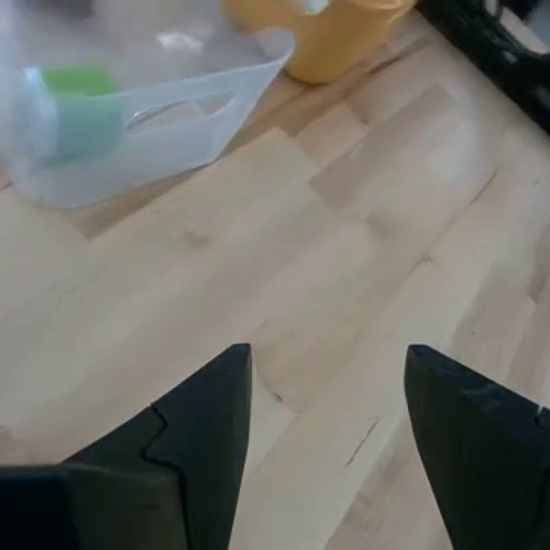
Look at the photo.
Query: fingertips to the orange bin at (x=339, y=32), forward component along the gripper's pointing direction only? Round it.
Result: approximately 0.28 meters
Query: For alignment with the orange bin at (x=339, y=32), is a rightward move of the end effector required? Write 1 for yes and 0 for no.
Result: 1
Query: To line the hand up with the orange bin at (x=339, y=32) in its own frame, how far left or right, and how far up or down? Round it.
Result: 0.03 meters to the right; 0.10 meters up
